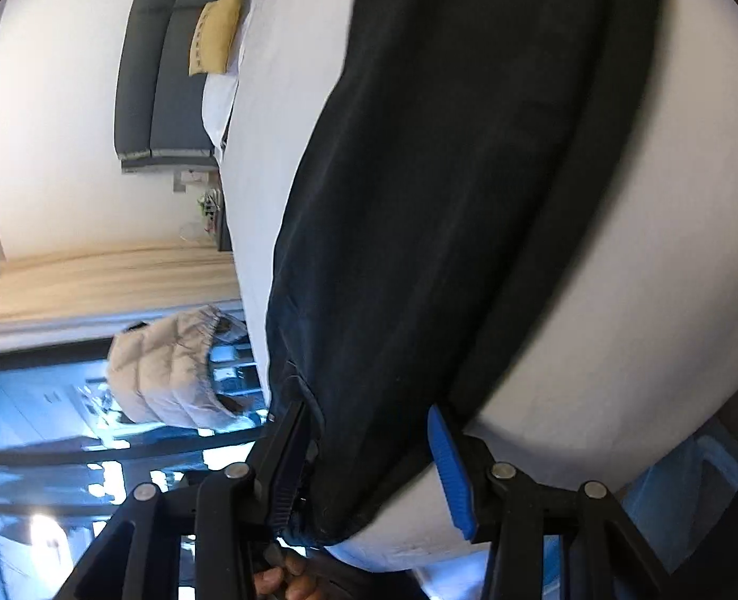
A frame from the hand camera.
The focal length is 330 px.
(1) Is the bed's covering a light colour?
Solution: Yes, it's whitish
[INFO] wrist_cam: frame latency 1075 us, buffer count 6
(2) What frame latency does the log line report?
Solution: The log line reports a frame latency of 1075 us.
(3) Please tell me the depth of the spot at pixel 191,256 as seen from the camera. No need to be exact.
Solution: Roughly 7 feet.
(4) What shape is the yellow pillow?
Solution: Roughly rectangular
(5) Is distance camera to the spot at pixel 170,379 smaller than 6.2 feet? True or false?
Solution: True.
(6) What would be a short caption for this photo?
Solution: Gripper reaching for a dark garment on a bed
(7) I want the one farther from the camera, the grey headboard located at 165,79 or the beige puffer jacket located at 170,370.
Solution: The grey headboard.
